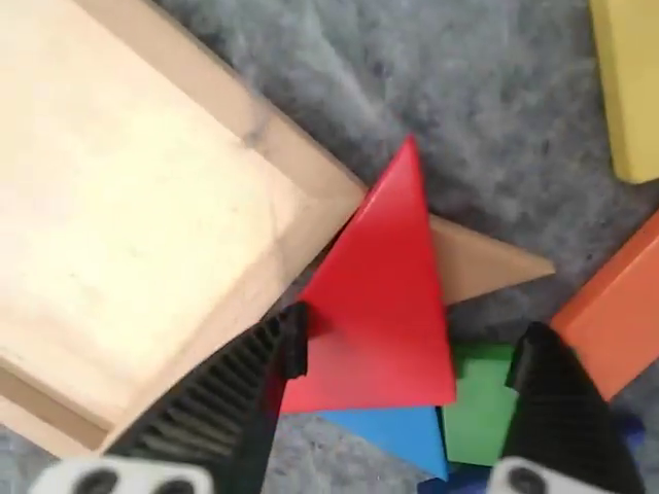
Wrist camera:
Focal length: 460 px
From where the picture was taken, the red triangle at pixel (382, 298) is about 11.2 centimetres away.
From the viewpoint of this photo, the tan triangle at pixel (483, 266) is 11.1 centimetres away.
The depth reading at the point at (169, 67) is 9.9 centimetres.
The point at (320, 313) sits 11.7 centimetres from the camera.
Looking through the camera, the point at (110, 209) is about 11.5 centimetres away.
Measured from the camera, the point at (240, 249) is 11.7 centimetres away.
